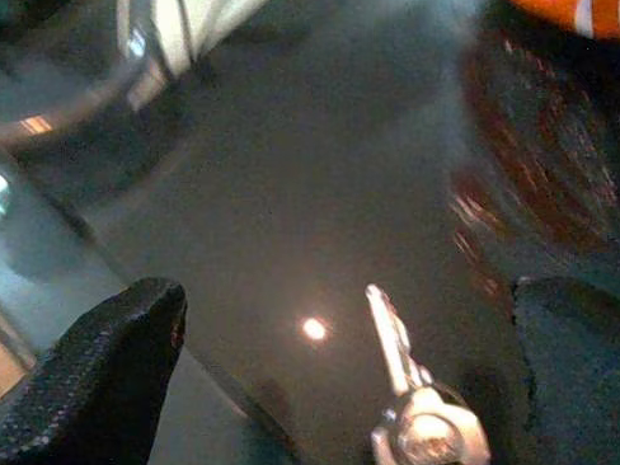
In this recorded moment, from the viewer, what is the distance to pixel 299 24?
232 millimetres

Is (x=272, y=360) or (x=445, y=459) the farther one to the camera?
(x=272, y=360)

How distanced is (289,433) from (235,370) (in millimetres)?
28

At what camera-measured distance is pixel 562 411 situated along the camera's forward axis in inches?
3.17

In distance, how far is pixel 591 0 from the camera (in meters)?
0.168

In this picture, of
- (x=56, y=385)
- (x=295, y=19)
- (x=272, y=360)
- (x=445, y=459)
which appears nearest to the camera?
(x=56, y=385)

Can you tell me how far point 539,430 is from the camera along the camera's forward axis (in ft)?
0.289

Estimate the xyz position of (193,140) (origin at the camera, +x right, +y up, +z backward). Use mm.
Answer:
(-49, 39, -215)

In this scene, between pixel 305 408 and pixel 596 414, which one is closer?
pixel 596 414

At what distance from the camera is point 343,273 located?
17.8cm

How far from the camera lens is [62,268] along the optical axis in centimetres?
19.4

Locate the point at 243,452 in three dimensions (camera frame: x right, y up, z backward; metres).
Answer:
(-0.021, -0.069, -0.157)

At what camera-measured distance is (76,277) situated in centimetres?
19.2

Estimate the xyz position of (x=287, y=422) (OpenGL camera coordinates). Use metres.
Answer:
(-0.007, -0.060, -0.158)

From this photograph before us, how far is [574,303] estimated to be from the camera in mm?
83

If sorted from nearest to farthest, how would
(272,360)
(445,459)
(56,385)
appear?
1. (56,385)
2. (445,459)
3. (272,360)

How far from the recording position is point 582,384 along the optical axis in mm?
75

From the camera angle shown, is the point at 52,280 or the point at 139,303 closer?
the point at 139,303

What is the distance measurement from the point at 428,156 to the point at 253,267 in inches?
3.07

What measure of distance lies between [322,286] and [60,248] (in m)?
0.105

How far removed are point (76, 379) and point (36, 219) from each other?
16.4 cm

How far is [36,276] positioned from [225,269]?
7.4cm
